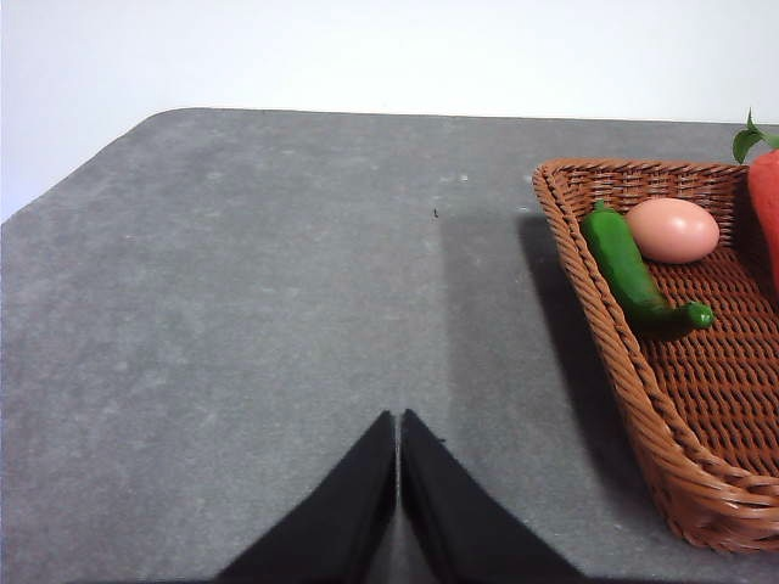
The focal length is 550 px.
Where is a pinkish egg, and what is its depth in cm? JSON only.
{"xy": [672, 230], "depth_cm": 37.3}
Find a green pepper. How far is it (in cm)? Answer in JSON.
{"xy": [633, 271], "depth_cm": 32.5}
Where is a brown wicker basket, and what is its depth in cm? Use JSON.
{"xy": [633, 403], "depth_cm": 20.4}
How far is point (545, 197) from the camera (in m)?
0.362
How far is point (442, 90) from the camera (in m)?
0.735
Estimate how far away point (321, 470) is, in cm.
25.6
